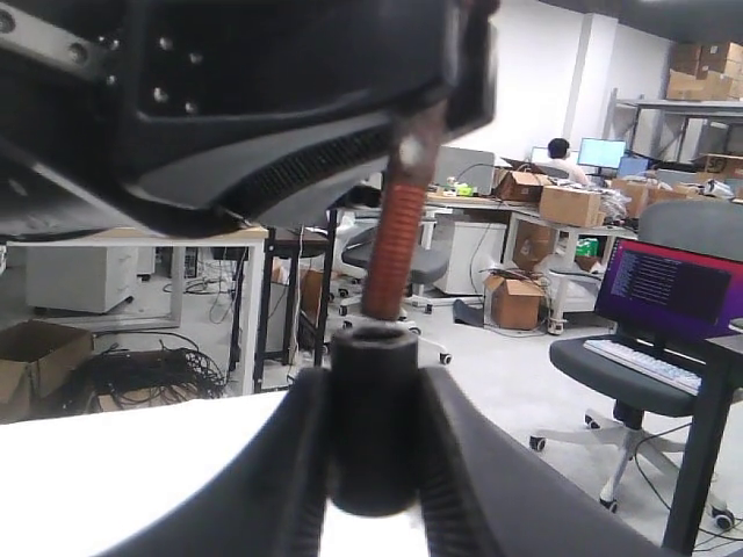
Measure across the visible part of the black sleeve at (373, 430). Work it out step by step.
Physical span ≈ 3.7 cm
Edges: (373, 322), (373, 516)
Apparent span = 516 - 322 = 194 px
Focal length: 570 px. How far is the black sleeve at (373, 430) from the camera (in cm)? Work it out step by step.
Depth = focal length · physical span / apparent span = 570 · 3.7 / 194 = 10.9 cm
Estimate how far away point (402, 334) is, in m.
0.115
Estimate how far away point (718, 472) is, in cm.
202.4
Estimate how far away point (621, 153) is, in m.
5.265
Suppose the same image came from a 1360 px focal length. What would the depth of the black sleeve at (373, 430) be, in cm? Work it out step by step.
Depth = focal length · physical span / apparent span = 1360 · 3.7 / 194 = 25.9 cm
